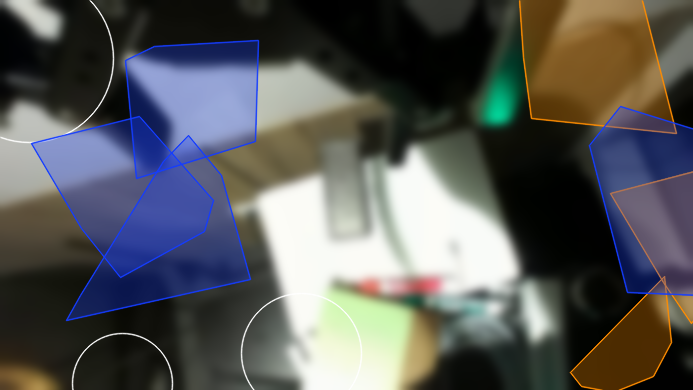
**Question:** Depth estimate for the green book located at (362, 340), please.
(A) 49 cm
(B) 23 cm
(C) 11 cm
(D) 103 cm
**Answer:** A

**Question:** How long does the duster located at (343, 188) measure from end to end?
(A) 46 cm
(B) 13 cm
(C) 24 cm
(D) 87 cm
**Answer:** B

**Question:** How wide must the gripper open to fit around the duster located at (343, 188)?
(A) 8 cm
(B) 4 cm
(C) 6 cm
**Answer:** C

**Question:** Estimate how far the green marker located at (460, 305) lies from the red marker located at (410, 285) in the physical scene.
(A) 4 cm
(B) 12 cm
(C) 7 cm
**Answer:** C

